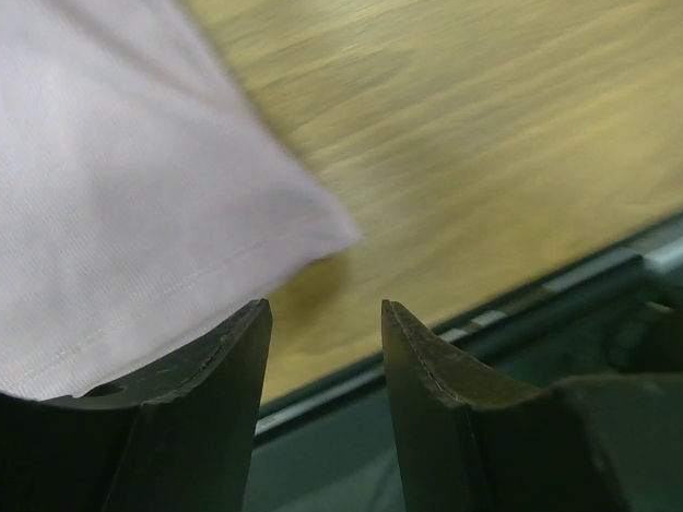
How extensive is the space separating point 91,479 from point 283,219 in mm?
123

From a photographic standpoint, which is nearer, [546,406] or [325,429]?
[546,406]

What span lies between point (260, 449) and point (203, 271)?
0.092 metres

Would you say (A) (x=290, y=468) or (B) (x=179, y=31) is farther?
(A) (x=290, y=468)

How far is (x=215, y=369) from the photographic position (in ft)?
0.289

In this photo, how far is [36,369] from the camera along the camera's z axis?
16.2 centimetres

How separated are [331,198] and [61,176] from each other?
3.71 inches

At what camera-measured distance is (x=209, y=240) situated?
0.162 metres

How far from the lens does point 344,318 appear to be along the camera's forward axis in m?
0.187

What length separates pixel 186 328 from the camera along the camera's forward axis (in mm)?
171

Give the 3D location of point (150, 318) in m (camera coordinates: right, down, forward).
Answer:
(-0.075, 0.024, 0.167)

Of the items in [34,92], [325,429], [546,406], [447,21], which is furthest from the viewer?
[325,429]

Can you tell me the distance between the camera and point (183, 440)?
2.79 inches

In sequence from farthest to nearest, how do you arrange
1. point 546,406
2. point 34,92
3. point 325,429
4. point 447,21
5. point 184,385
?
point 325,429, point 447,21, point 34,92, point 184,385, point 546,406

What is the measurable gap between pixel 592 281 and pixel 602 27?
11.4cm

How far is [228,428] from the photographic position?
0.098 meters

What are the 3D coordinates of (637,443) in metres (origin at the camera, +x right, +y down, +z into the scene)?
(0.022, 0.014, 0.031)

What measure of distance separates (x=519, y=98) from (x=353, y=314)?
0.113 m

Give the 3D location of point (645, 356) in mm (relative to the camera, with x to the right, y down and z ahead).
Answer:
(144, 48, 200)

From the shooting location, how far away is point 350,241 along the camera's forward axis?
17.6 cm

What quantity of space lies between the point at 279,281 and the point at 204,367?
8.7cm

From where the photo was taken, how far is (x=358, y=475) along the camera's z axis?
0.217 m

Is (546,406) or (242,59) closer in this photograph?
(546,406)
